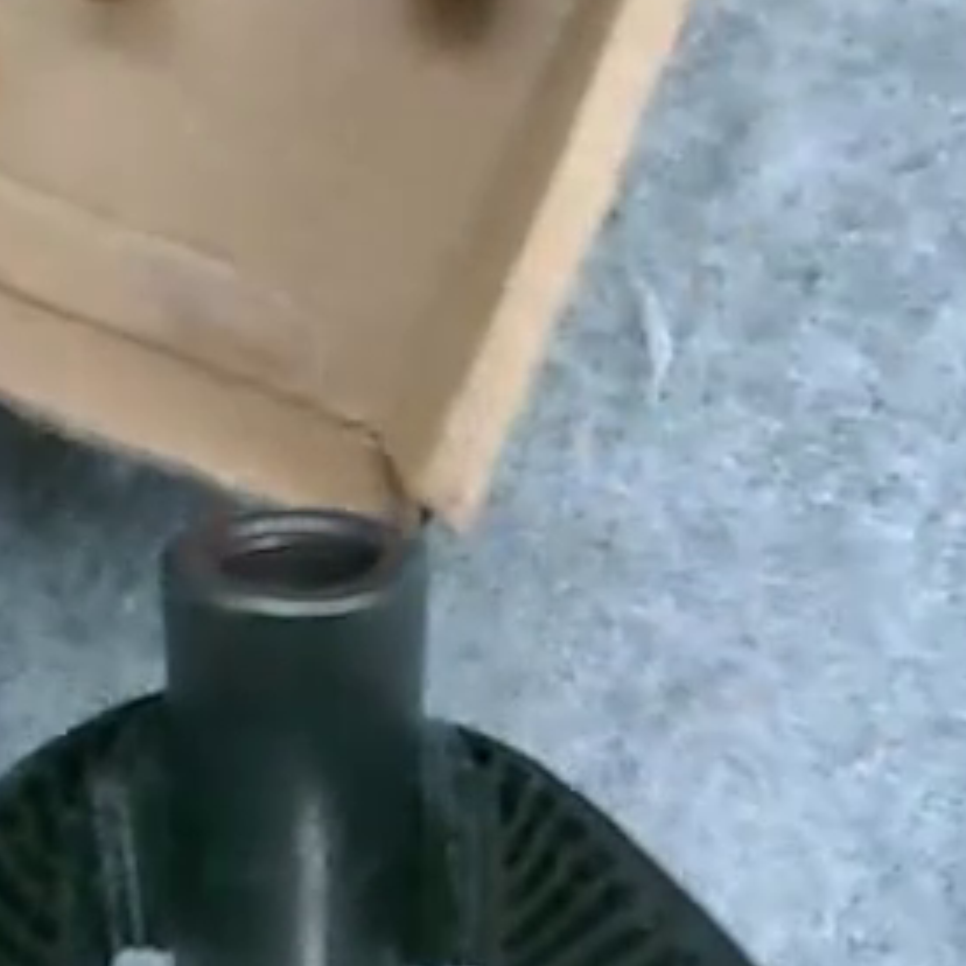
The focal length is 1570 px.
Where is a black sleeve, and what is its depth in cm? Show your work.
Pixel: (285, 736)
Opposite edges: (169, 778), (425, 778)
Apparent size = 425 - 169 = 256 px
True size ≈ 1.8 cm
Depth = focal length * true size / apparent size = 1570 * 1.8 / 256 = 11.0 cm
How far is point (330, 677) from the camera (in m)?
0.104
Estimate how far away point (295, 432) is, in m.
0.143
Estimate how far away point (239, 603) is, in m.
0.103
